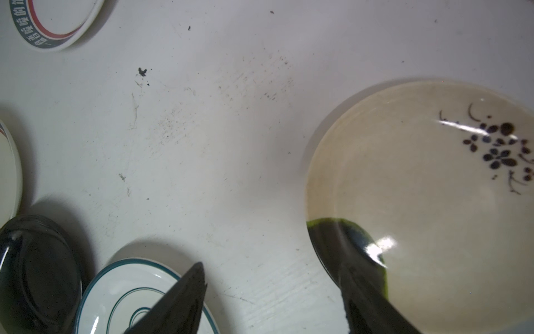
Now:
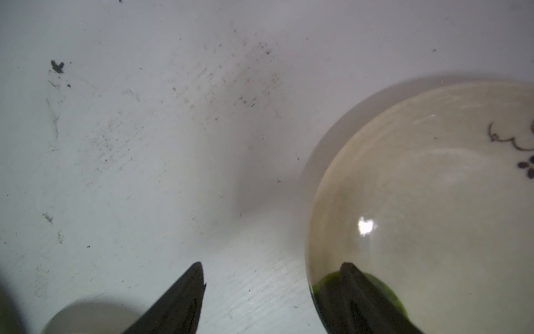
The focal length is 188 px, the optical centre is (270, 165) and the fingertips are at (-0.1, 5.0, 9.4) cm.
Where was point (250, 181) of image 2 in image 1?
[268, 153]
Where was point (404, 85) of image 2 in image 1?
[379, 84]
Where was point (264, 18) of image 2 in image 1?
[285, 40]
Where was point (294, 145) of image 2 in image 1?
[301, 127]
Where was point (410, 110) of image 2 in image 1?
[380, 99]
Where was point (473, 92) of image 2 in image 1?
[422, 87]
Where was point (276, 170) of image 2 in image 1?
[288, 145]
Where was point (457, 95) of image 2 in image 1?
[411, 89]
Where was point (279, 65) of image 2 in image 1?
[294, 71]
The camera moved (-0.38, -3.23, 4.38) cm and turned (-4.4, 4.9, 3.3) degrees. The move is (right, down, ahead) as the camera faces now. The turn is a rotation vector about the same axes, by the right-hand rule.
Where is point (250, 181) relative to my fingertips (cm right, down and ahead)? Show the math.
In image 1: (268, 153)
Lens distortion: small
Without the rotation = (268, 153) rotated by (4.4, -4.9, -3.3) degrees = (251, 139)
Shift in y = 139 - 181 = -42 px
Pixels from centre = 139 - 165 = -26 px
Depth = (focal length * move down - pixels from centre * move ahead) / shift = (188 * (-3.23) - (-26) * 4.38) / (-42) = (-607.24 - (-113.88)) / (-42) = -493.36 / (-42) = 11.7 cm
Right of the camera = (x - centre x) * depth / focal length = (250 - 270) * 11.7 / 188 = -1.2 cm
Down from the camera = (y - centre y) * depth / focal length = (181 - 165) * 11.7 / 188 = 1.0 cm
Offset = (right, down, depth) - fingertips = (-1.2, 1.0, 11.7) - (-0.1, 5.0, 9.4) = (-1.1, -4.0, 2.3) cm
Between the fingers? no
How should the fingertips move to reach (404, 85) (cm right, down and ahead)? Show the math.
In image 1: (379, 84)
Lens distortion: small
Without the rotation = (379, 84) rotated by (4.4, -4.9, -3.3) degrees = (357, 65)
Shift in x = 357 - 404 = -47 px
Pixels from centre = 357 - 270 = 87 px
Depth = (focal length * move right - pixels from centre * move ahead) / shift = (188 * (-0.38) - 87 * 4.38) / (-47) = (-71.44 - 381.06) / (-47) = -452.5 / (-47) = 9.6 cm
Right of the camera ≈ 6.9 cm
Down from the camera ≈ -3.9 cm
Offset = (right, down, depth) - fingertips = (6.9, -3.9, 9.6) - (-0.1, 5.0, 9.4) = (7.0, -8.9, 0.2) cm
Between the fingers? no
